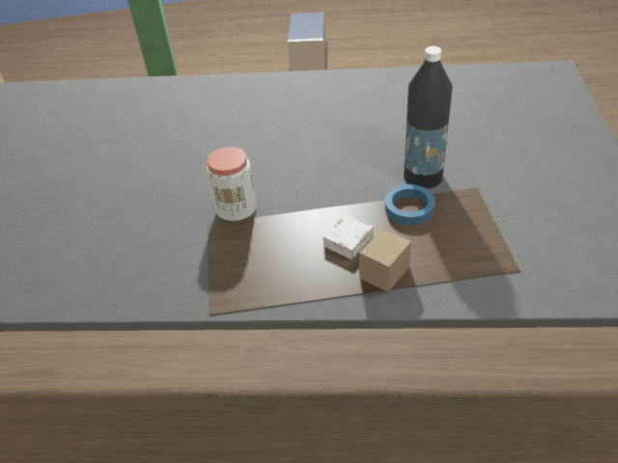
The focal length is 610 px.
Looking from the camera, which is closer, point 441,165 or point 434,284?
point 434,284

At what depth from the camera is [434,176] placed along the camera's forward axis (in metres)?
1.343

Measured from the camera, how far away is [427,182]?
4.435ft

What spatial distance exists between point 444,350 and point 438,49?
1.096 m

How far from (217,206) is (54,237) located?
36.2cm

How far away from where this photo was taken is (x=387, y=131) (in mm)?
1533

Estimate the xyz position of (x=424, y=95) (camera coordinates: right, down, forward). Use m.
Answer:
(0.227, -0.268, 1.206)

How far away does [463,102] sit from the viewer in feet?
5.264

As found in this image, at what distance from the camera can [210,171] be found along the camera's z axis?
1.247 meters

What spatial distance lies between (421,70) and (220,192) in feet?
1.542

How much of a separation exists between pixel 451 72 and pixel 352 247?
0.766 metres

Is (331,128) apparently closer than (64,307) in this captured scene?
No

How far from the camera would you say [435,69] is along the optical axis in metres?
1.190

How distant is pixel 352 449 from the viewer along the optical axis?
1753mm

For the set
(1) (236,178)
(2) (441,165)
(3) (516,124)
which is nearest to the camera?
(1) (236,178)

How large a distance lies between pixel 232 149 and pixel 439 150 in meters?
0.437

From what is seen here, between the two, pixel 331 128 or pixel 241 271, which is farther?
pixel 331 128

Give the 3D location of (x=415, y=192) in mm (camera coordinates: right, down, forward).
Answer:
(231, -85, 1330)

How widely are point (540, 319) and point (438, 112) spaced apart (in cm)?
44.5

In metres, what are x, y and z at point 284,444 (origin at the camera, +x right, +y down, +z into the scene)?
(-0.071, 0.616, 1.779)

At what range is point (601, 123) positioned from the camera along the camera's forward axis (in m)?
1.497

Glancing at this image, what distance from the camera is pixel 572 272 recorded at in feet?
3.811

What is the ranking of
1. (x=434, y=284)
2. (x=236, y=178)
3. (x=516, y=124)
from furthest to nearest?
(x=516, y=124) > (x=236, y=178) > (x=434, y=284)
